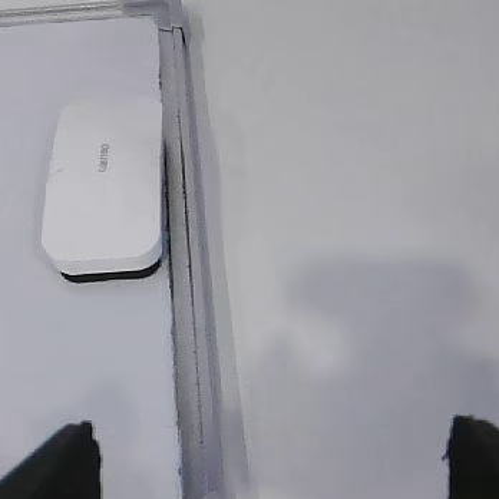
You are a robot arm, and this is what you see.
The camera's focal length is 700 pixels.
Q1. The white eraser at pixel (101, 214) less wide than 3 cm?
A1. No.

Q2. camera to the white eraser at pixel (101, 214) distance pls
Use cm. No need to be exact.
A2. 37

